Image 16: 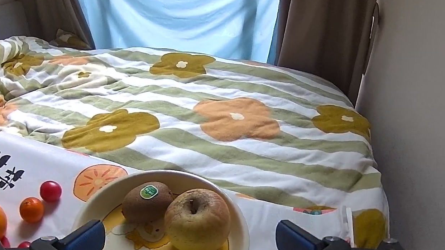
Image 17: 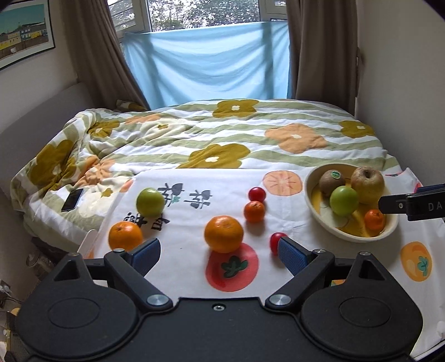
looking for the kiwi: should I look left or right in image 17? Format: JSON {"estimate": "right"}
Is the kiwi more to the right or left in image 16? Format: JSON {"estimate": "left"}
